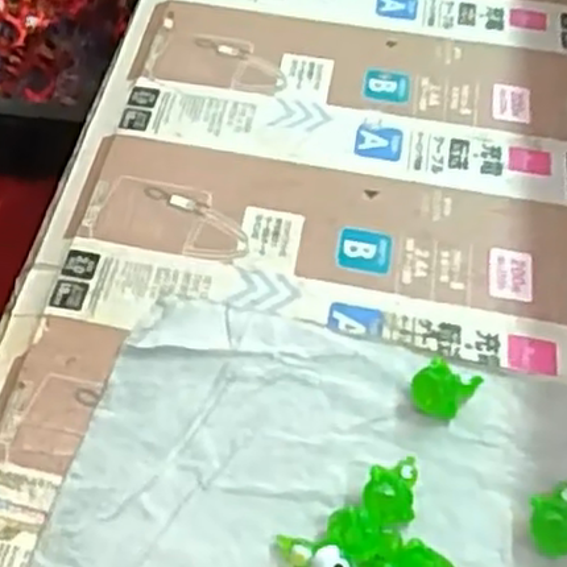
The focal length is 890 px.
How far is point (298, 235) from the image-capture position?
35.7 centimetres

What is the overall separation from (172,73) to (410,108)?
110mm

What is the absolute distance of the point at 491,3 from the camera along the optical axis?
0.448 m

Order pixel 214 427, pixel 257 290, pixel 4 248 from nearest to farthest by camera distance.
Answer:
pixel 214 427 → pixel 257 290 → pixel 4 248

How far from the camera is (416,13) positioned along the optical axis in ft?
1.444

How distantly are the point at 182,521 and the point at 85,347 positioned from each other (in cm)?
7.4

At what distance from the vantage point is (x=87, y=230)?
0.350 meters

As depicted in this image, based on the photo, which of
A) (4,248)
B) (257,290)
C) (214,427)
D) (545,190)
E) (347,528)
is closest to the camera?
(347,528)

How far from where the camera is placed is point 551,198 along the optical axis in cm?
37.6

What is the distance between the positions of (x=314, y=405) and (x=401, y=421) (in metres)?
0.029

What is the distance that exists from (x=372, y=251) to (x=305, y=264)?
0.027 meters

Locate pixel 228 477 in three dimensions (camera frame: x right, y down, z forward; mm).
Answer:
(-18, 63, 295)

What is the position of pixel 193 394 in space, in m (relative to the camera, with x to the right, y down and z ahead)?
(-0.032, 0.038, 0.311)

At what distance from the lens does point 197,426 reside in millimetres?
304

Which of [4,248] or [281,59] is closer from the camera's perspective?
[281,59]

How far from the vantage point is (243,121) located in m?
0.390

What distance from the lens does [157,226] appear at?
0.354 metres

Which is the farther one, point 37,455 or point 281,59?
point 281,59

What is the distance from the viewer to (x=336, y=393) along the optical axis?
0.316 m

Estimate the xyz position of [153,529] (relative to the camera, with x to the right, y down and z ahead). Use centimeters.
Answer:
(-4.1, 7.6, 28.2)

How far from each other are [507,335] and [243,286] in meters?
0.096

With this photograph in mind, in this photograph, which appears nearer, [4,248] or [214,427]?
[214,427]

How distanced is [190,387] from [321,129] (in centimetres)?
13.9
